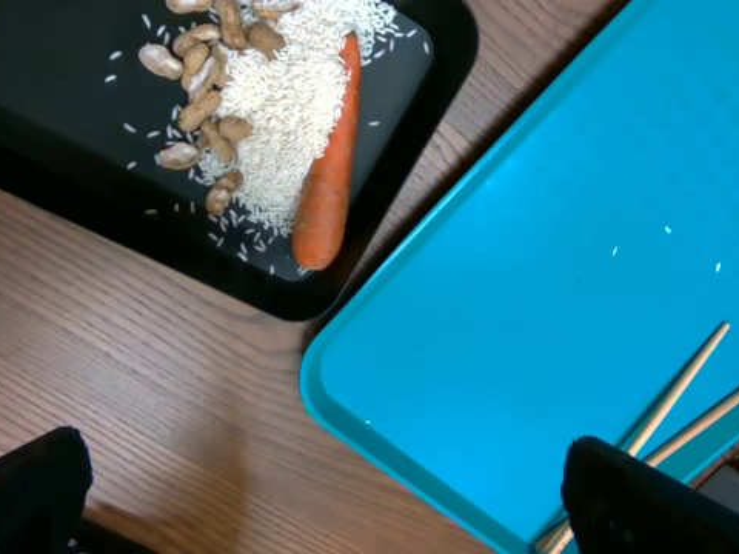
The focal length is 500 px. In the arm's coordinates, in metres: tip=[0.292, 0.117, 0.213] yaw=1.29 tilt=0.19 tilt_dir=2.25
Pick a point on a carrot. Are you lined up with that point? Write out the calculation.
Carrot: pixel (324, 200)
Going straight down, the gripper lands at: (288, 231)
Offset right in the picture ≈ 0.019 m
Offset up in the picture ≈ 0.020 m
Picture right, in the arm's axes = (cos(yaw), sin(yaw)) = (cos(1.29), sin(1.29)) = (0.277, 0.961)
Picture up, in the arm's axes = (-sin(yaw), cos(yaw)) = (-0.961, 0.277)
Move = offset right × picture right + offset up × picture up = 0.019 × (0.277, 0.961) + 0.020 × (-0.961, 0.277) = (-0.014, 0.024) m
Target = tip + move = (0.292, 0.117) + (-0.014, 0.024) = (0.278, 0.141) m
Distance to move = √((-0.014)² + 0.024²) = 0.028 m
Lined up (within 0.02 m)? 0.028 ≥ 0.02, so no
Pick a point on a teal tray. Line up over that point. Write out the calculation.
Teal tray: pixel (622, 233)
Going straight down, the gripper lands at: (288, 231)
Offset right in the picture ≈ 0.217 m
Offset up in the picture ≈ -0.005 m
Picture right, in the arm's axes = (cos(yaw), sin(yaw)) = (cos(1.29), sin(1.29)) = (0.277, 0.961)
Picture up, in the arm's axes = (-sin(yaw), cos(yaw)) = (-0.961, 0.277)
Move = offset right × picture right + offset up × picture up = 0.217 × (0.277, 0.961) + (-0.005) × (-0.961, 0.277) = (0.065, 0.207) m
Target = tip + move = (0.292, 0.117) + (0.065, 0.207) = (0.357, 0.324) m
Distance to move = √(0.065² + 0.207²) = 0.217 m
Lined up before the move (within 0.02 m)? 0.217 ≥ 0.02, so no
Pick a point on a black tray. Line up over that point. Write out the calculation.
Black tray: pixel (37, 137)
Going straight down, the gripper lands at: (288, 231)
Offset right in the picture ≈ -0.136 m
Offset up in the picture ≈ 0.052 m
Picture right, in the arm's axes = (cos(yaw), sin(yaw)) = (cos(1.29), sin(1.29)) = (0.277, 0.961)
Picture up, in the arm's axes = (-sin(yaw), cos(yaw)) = (-0.961, 0.277)
Move = offset right × picture right + offset up × picture up = -0.136 × (0.277, 0.961) + 0.052 × (-0.961, 0.277) = (-0.088, -0.116) m
Target = tip + move = (0.292, 0.117) + (-0.088, -0.116) = (0.204, 0.001) m
Distance to move = √((-0.088)² + (-0.116)²) = 0.146 m
Lined up before the move (within 0.02 m)? 0.146 ≥ 0.02, so no
